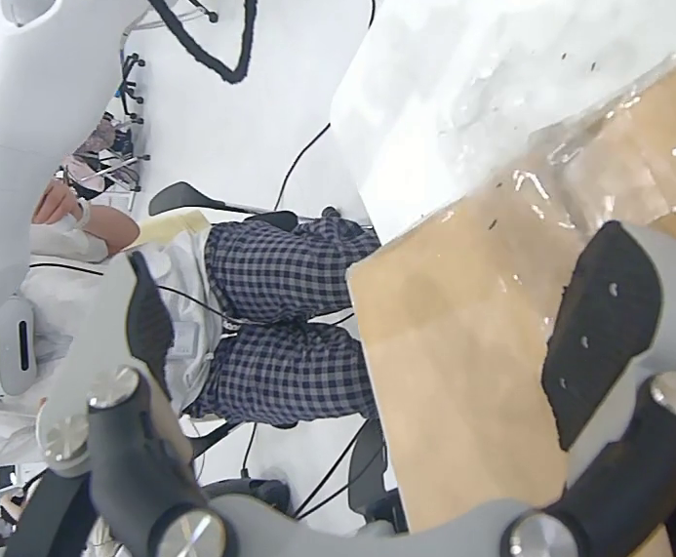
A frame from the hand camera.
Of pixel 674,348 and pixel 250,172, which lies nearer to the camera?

It's pixel 674,348.

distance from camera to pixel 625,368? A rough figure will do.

Maybe 0.07 m.

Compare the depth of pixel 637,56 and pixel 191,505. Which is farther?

Pixel 637,56 is deeper.

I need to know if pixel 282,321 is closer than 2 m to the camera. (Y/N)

Y

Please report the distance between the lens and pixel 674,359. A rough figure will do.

Pixel 674,359 sits about 0.07 m away.

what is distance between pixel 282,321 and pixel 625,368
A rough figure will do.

roughly 0.86 m

